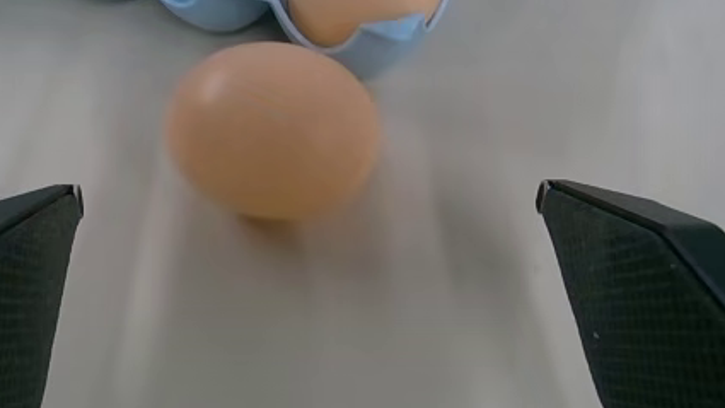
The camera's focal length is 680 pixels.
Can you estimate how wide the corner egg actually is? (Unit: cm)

4.8 centimetres.

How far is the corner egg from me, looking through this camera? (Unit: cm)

14.2 centimetres.

